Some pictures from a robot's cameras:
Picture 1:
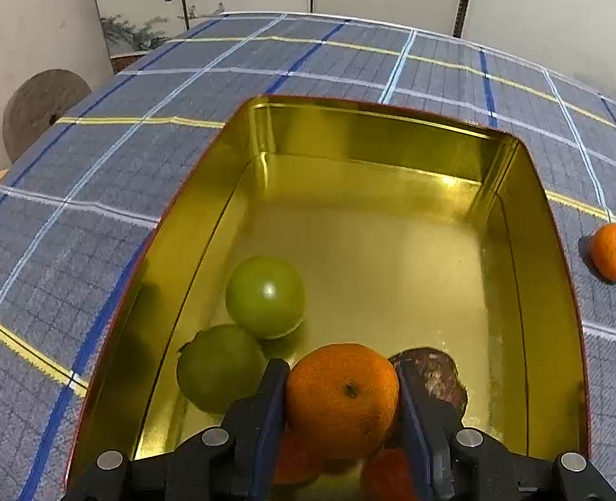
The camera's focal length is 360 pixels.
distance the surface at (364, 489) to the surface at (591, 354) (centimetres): 14.6
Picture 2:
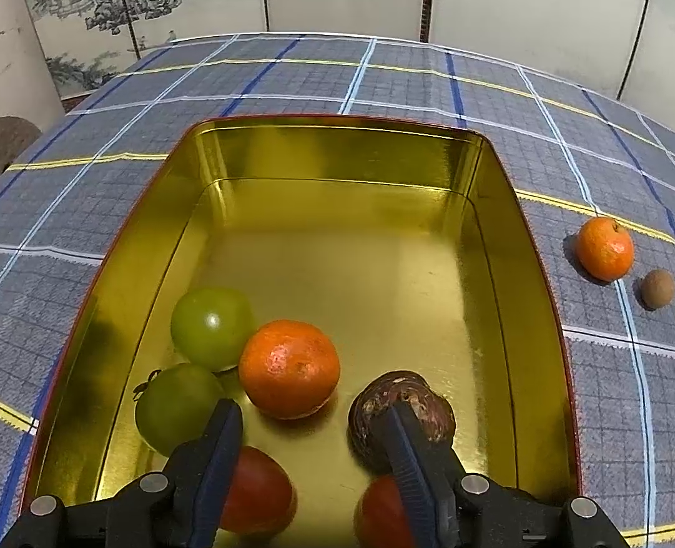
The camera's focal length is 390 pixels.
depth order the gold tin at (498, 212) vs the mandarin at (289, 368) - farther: gold tin
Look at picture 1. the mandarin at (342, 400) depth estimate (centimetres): 9.3
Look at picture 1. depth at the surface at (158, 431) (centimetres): 13.4
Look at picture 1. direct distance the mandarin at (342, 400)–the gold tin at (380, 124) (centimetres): 17.1
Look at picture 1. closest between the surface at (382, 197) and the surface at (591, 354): surface at (591, 354)
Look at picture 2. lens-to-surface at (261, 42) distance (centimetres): 46.7
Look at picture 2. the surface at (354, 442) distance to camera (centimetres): 13.4
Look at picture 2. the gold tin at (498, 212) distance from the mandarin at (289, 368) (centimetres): 13.2
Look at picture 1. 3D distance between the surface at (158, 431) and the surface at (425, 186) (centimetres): 20.9
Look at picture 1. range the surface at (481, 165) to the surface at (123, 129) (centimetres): 30.2
